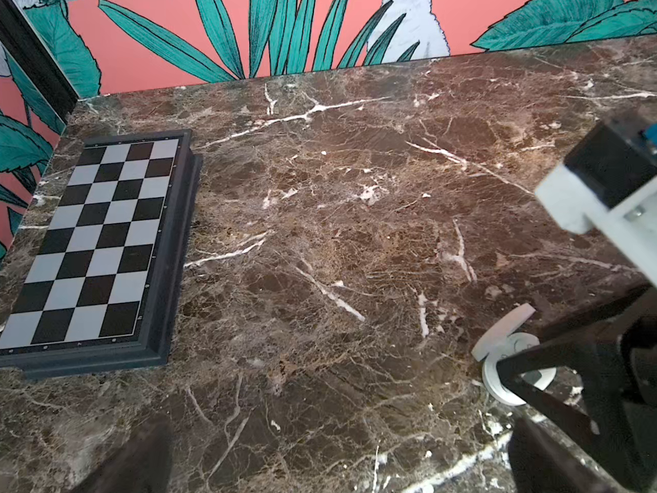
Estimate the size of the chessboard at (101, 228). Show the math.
True size ~ 25.0 cm
Opposite edges: (75, 373), (118, 137)
Size in the image = sqrt((118 - 75)**2 + (373 - 137)**2) = 240 px
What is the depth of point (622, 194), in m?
0.150
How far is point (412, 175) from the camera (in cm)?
40.9
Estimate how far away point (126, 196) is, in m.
0.358
